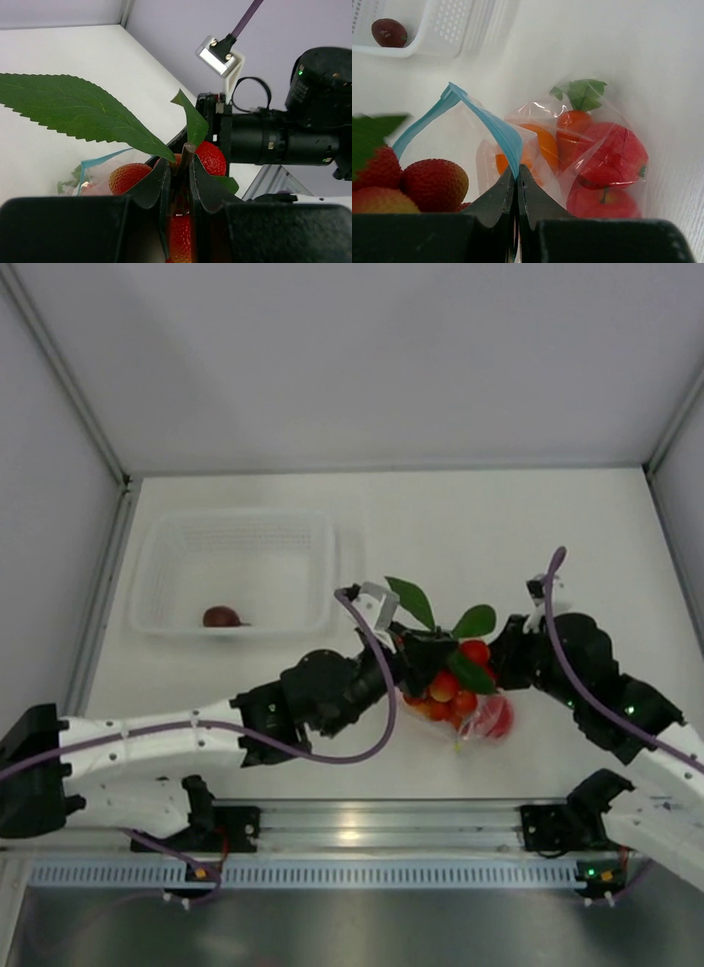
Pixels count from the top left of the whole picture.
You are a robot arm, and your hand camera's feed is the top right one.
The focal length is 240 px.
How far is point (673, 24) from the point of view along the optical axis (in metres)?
0.269

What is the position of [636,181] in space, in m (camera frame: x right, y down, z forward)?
(0.119, 0.055, 0.262)

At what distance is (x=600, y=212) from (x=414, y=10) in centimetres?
51.6

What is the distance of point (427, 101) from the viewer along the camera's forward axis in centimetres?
44.1

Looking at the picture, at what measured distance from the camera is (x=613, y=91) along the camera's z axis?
0.950 ft

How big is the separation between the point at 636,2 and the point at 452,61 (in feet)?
0.982

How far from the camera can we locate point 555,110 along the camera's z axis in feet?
1.044

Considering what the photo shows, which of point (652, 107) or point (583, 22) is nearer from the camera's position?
point (652, 107)

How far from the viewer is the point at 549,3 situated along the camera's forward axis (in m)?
0.346

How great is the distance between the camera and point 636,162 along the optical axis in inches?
10.30

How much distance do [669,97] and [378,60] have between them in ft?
1.915

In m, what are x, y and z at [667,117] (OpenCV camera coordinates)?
(0.151, -0.015, 0.259)

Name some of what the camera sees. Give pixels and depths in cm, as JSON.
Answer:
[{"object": "carrot", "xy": [574, 125], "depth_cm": 30.1}, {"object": "bag", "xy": [596, 120], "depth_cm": 29.3}]

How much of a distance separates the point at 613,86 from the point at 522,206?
24.5 cm

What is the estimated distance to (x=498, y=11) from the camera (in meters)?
0.388

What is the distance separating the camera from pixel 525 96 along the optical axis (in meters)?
0.345

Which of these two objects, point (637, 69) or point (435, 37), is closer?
point (637, 69)

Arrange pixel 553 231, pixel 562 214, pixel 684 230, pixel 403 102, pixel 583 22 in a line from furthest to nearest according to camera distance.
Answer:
pixel 403 102 → pixel 583 22 → pixel 684 230 → pixel 562 214 → pixel 553 231
